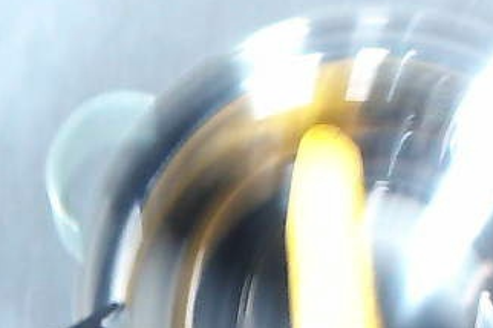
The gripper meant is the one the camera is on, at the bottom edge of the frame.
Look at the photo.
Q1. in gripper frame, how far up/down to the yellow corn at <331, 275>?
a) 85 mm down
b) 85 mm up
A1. a) 85 mm down

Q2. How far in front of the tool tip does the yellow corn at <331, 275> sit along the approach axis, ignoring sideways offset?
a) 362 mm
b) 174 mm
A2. b) 174 mm

